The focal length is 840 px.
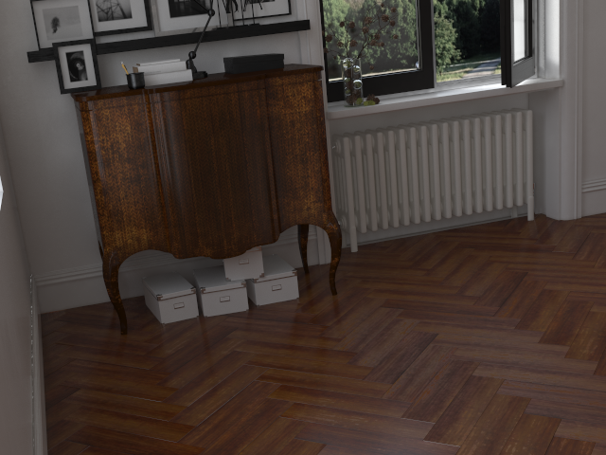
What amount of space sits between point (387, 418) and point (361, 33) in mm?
2855

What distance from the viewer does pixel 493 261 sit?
16.0 feet

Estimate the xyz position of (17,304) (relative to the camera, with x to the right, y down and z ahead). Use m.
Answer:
(-1.09, 0.29, 3.12)

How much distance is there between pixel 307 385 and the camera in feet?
11.3

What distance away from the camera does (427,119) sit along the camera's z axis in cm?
561

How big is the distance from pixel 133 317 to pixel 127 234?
58cm

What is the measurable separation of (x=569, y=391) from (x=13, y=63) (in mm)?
3159

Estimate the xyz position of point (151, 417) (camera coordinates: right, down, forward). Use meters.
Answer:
(-0.60, 0.75, 3.27)

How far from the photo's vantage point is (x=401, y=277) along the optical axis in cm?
475

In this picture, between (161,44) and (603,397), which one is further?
(161,44)

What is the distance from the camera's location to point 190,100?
13.2 feet

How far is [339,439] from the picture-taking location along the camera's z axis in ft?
9.77

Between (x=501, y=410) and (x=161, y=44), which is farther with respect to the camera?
(x=161, y=44)

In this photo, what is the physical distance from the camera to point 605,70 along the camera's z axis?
5.50 metres

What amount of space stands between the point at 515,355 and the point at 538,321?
1.36 ft

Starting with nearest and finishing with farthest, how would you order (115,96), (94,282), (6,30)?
(115,96), (6,30), (94,282)

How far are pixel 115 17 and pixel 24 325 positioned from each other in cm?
192

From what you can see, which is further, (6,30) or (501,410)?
(6,30)

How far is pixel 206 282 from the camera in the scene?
4457 millimetres

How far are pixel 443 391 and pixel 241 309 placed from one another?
4.75 feet

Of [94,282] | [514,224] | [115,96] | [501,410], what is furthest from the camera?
[514,224]

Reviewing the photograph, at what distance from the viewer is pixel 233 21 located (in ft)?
15.1

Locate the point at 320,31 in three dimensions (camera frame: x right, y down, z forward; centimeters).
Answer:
(10, -111, 488)
